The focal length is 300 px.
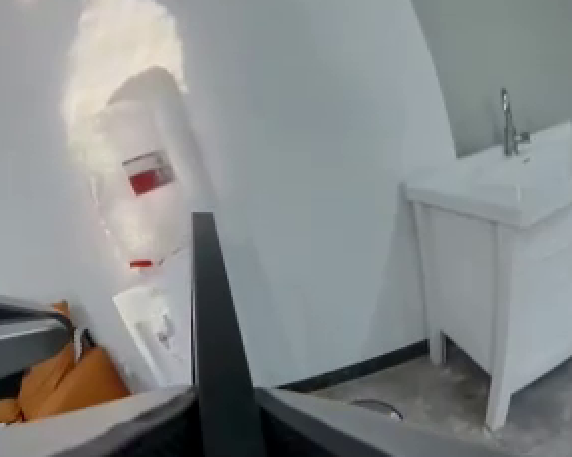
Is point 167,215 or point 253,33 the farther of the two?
point 253,33

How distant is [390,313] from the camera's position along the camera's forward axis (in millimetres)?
1290

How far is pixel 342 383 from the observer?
53.20 inches

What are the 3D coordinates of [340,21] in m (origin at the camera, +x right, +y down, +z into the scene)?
(0.217, -0.730, 0.977)

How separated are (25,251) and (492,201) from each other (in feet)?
5.576

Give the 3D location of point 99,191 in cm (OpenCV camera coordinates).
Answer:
(-53.3, -11.3, 76.2)

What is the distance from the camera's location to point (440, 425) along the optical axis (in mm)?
1001

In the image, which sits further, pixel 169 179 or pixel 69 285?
pixel 69 285

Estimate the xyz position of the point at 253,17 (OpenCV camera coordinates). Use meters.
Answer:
(-0.083, -0.733, 0.931)

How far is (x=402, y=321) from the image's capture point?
4.298 feet

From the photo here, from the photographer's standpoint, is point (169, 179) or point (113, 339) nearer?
point (169, 179)

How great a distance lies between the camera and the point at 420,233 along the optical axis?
1190 mm

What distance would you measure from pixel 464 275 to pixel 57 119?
1.576 metres

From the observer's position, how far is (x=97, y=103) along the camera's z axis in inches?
35.99

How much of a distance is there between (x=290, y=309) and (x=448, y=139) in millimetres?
920

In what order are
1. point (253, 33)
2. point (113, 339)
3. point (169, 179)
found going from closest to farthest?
1. point (169, 179)
2. point (253, 33)
3. point (113, 339)

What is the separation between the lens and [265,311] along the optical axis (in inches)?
47.29

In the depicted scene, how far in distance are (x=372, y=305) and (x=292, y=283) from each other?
36.7 centimetres

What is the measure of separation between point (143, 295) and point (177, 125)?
0.596 m

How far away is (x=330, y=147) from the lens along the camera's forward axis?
1.080 metres

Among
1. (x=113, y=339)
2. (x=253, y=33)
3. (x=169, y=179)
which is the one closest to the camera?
(x=169, y=179)

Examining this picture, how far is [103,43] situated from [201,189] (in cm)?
66.0

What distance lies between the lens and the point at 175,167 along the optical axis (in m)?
0.860
